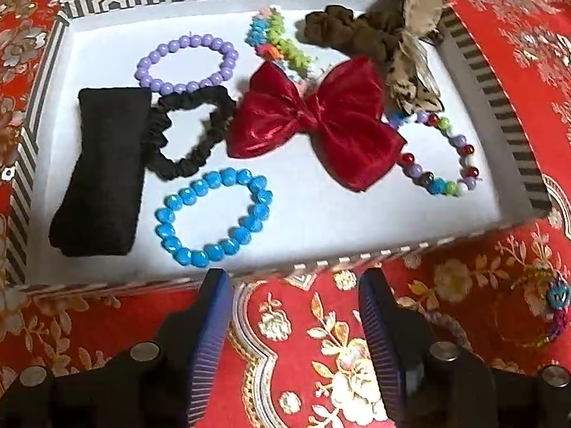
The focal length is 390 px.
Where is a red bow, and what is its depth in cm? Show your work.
Location: (357, 148)
Endpoints: (247, 92), (401, 135)
Size in the image = sqrt((401 - 247)**2 + (135 - 92)**2) = 160 px
Real size ~ 10.3 cm
Depth = focal length * real size / size in the image = 390 * 10.3 / 160 = 25.1 cm
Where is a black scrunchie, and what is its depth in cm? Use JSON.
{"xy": [159, 120], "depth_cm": 23.3}
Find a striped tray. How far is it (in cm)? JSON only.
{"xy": [322, 224], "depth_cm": 22.7}
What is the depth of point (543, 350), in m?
0.21
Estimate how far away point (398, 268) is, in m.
0.22
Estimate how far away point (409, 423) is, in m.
0.07
